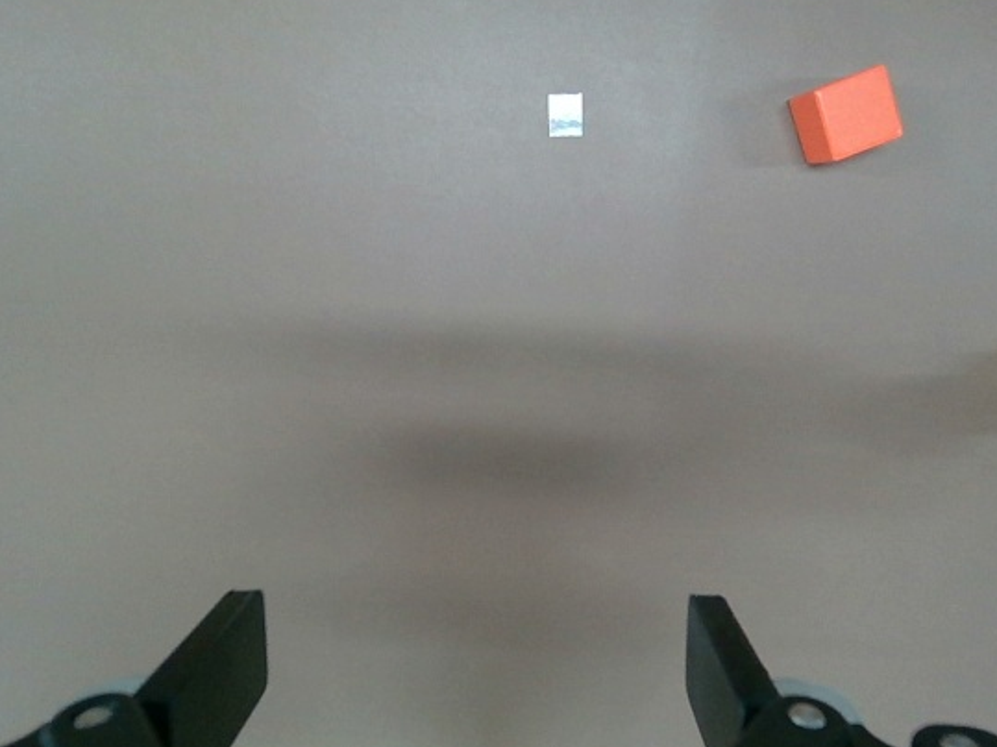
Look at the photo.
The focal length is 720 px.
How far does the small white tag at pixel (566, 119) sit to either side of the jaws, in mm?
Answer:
41 mm to the right
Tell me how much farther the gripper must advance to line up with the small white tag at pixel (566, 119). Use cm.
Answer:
37.4 cm
